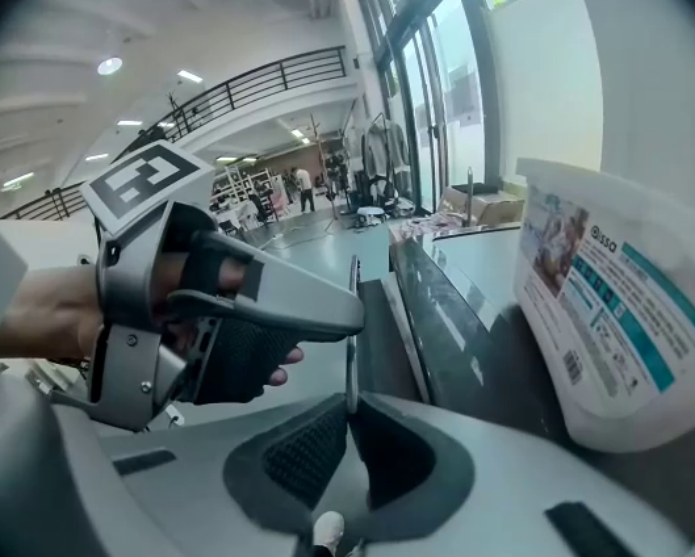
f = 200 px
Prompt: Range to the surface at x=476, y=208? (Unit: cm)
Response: 92.8 cm

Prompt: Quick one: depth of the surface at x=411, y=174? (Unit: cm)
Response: 264.5 cm

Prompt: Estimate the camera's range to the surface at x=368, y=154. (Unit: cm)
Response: 265.7 cm

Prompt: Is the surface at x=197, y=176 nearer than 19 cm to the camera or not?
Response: Yes

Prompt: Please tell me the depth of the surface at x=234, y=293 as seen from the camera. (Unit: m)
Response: 0.091 m

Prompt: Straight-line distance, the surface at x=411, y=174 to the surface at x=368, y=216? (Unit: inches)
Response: 34.8 in

